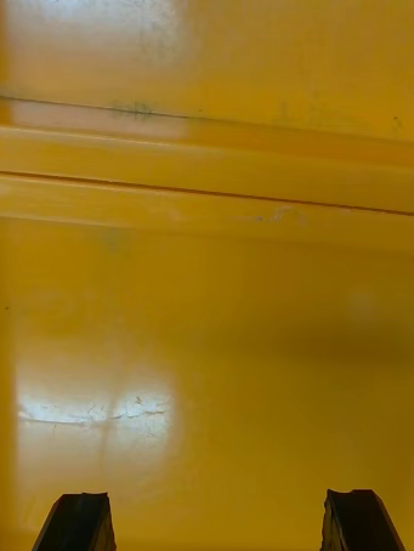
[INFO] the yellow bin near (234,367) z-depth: 26.2 centimetres
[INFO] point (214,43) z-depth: 20.5 centimetres
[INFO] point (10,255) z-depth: 24.0 centimetres
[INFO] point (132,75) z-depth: 21.0 centimetres
